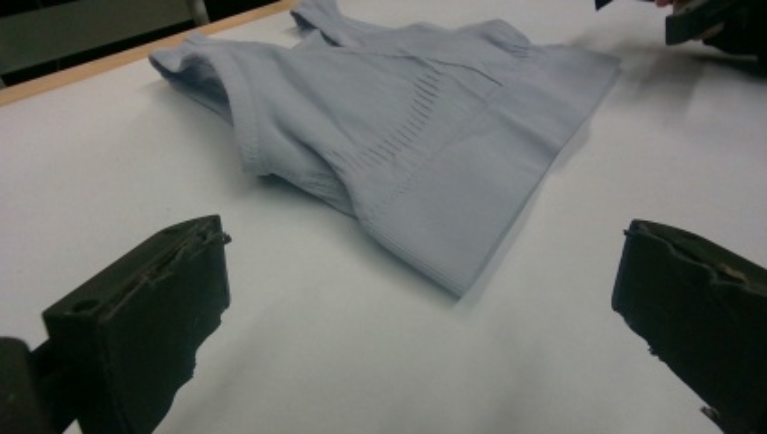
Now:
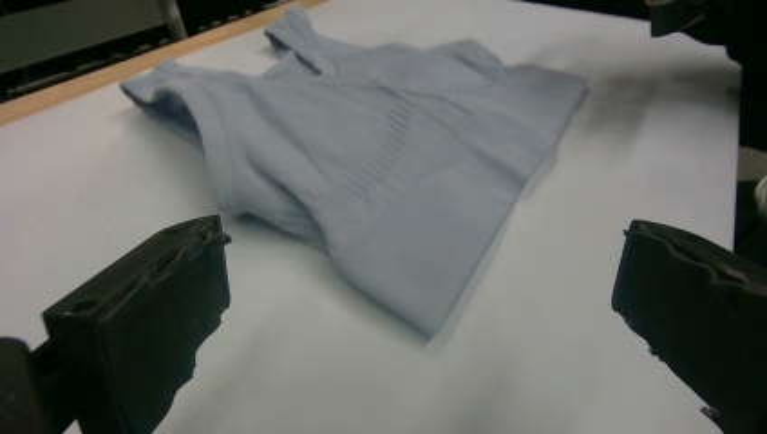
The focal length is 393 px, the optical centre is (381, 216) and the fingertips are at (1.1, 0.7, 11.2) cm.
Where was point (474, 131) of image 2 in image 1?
[504, 101]
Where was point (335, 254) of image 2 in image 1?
[361, 212]
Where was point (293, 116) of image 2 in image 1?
[320, 81]
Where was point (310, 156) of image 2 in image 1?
[336, 120]
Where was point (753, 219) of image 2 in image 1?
out of view
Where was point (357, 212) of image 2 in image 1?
[383, 174]
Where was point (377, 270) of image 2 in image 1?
[403, 230]
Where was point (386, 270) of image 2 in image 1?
[413, 230]
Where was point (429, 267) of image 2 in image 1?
[458, 229]
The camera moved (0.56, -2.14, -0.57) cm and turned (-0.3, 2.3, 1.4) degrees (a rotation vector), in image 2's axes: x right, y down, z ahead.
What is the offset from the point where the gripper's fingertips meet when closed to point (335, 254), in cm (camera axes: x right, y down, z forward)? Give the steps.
Same point in image 1: (361, 212)
Lens distortion: small
Corrected for the turn = (361, 212) rotated by (0.3, -2.3, -1.4) degrees = (345, 211)
Disparity in y = 211 - 254 = -43 px
Pixels from centre = 211 - 216 = -5 px
Depth = (focal length × move down - pixels from centre × move ahead) / disparity = (393 × (-2.14) - (-5) × (-0.57)) / (-43) = (-841.02 - 2.85) / (-43) = -843.87 / (-43) = 19.6 cm
Right of the camera = (x - centre x) × depth / focal length = (335 - 381) × 19.6 / 393 = -2.3 cm
Down from the camera = (y - centre y) × depth / focal length = (254 - 216) × 19.6 / 393 = 1.9 cm
From the fingertips = (right, down, depth) - fingertips = (-2.3, 1.9, 19.6) - (1.1, 0.7, 11.2) = (-3.4, 1.2, 8.4) cm
Between the fingers? no
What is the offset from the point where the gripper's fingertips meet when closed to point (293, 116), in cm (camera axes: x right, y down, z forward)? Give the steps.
Same point in image 1: (320, 81)
Lens distortion: small
Corrected for the turn = (320, 81) rotated by (0.3, -2.3, -1.4) degrees = (300, 79)
Disparity in y = 79 - 116 = -37 px
Pixels from centre = 79 - 216 = -137 px
Depth = (focal length × move down - pixels from centre × move ahead) / disparity = (393 × (-2.14) - (-137) × (-0.57)) / (-37) = (-841.02 - 78.09) / (-37) = -919.11 / (-37) = 24.8 cm
Right of the camera = (x - centre x) × depth / focal length = (293 - 381) × 24.8 / 393 = -5.6 cm
Down from the camera = (y - centre y) × depth / focal length = (116 - 216) × 24.8 / 393 = -6.3 cm
From the fingertips = (right, down, depth) - fingertips = (-5.6, -6.3, 24.8) - (1.1, 0.7, 11.2) = (-6.7, -7.0, 13.6) cm
Between the fingers? no
